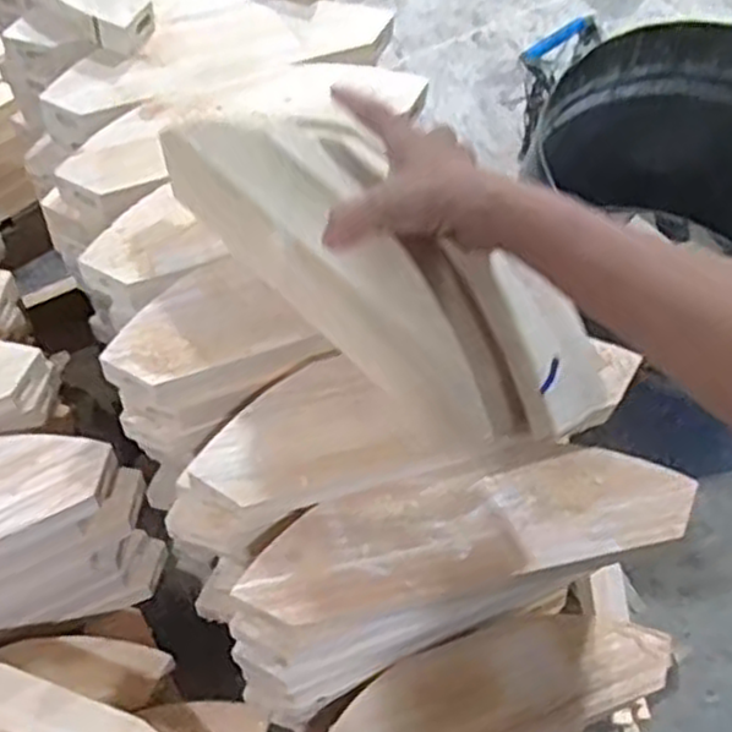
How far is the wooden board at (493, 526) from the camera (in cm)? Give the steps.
Opposite edges: (232, 596), (697, 486)
True size ~ 33.2 cm
Size in the image = sqrt((697 - 232)**2 + (596 - 486)**2) = 478 px
Focal length ~ 870 px
Distance = focal length * true size / size in the image = 870 * 33.2 / 478 = 60.4 cm
